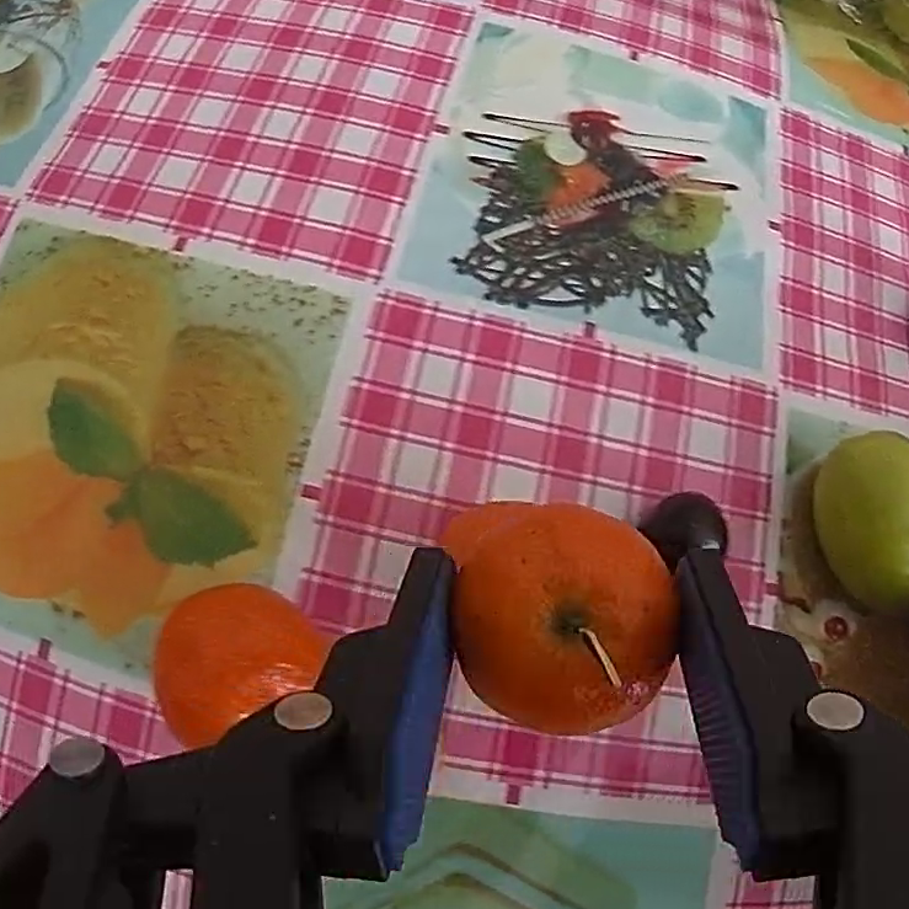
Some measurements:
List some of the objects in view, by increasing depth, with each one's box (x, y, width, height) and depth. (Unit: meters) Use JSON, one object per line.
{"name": "dark purple fruit", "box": [640, 492, 88, 80], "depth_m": 0.180}
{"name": "green fruit", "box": [627, 191, 100, 65], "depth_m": 0.244}

